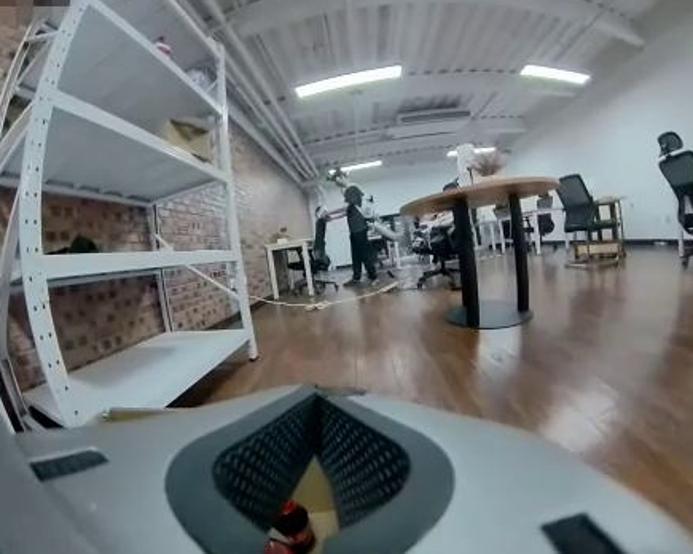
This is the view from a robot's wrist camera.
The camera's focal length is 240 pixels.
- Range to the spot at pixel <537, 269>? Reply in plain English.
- 262 cm from the camera.
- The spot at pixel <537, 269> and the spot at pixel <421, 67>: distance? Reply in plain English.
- roughly 311 cm
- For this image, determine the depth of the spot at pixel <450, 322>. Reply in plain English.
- Around 145 cm.
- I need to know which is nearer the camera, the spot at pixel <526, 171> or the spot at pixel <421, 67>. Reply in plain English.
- the spot at pixel <421, 67>
